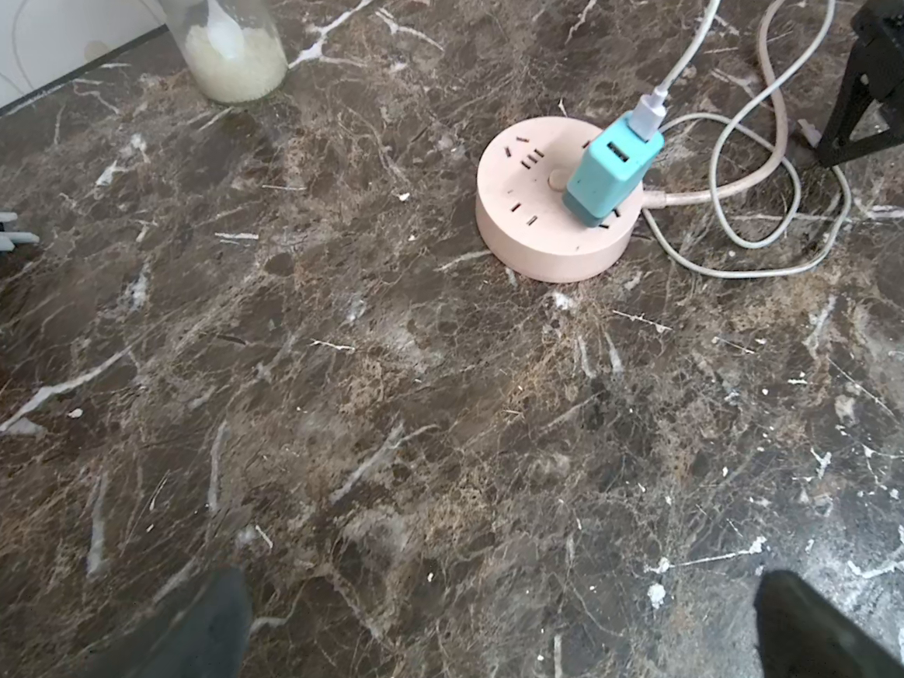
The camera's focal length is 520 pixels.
[request] Operator question: is the teal adapter on the right of the gripper? (yes/no)
[reply] Yes
[request] find the forward offset of the teal adapter from the fingertips along the tool axis
No need to be exact.
[reply] Approximately 20 centimeters
[request] Going by the picture from the wrist, should the gripper shift up or shift down to point at the teal adapter?
[reply] Up
